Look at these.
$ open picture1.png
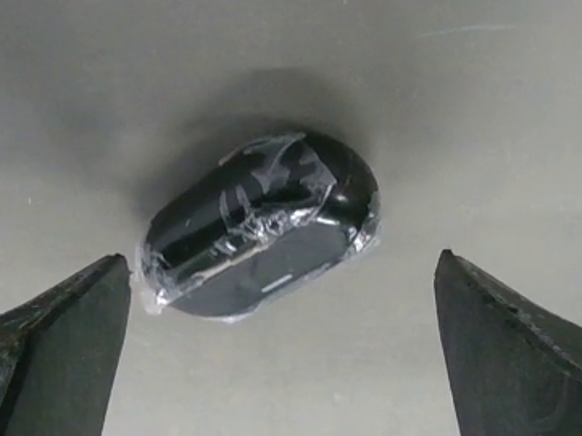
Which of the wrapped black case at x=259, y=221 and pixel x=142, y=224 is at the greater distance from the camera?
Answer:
Pixel x=142, y=224
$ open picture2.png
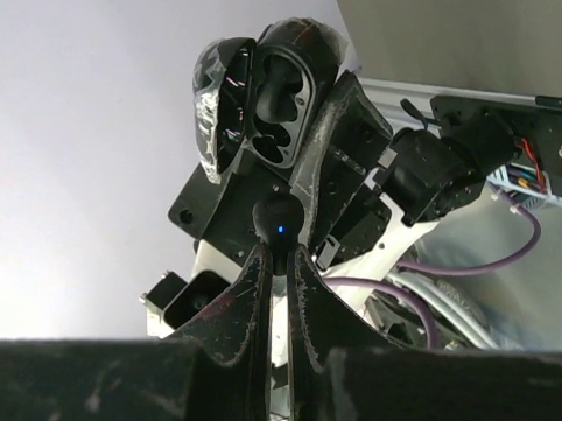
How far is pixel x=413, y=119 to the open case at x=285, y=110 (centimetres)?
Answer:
Approx. 52.3 cm
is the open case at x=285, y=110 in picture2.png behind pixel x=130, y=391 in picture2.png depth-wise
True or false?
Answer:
True
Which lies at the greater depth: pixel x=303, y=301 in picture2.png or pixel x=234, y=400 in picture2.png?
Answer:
Pixel x=303, y=301 in picture2.png
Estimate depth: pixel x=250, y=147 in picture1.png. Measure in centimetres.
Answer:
Approx. 14.4 cm
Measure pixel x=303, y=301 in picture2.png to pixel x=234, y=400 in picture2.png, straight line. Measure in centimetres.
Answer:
Approx. 4.5 cm
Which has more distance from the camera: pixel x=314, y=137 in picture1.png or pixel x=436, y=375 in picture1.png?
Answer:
Pixel x=436, y=375 in picture1.png
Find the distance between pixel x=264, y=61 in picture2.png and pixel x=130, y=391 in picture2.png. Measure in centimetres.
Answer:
Approx. 11.9 cm
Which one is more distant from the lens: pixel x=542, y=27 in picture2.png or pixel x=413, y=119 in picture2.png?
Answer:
Pixel x=413, y=119 in picture2.png
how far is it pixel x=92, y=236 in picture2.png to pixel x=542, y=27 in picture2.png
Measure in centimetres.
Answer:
Approx. 60.3 cm
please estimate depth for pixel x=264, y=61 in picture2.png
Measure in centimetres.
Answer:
Approx. 13.7 cm
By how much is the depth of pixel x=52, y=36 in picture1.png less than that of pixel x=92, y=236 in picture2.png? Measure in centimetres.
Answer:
53.1 cm
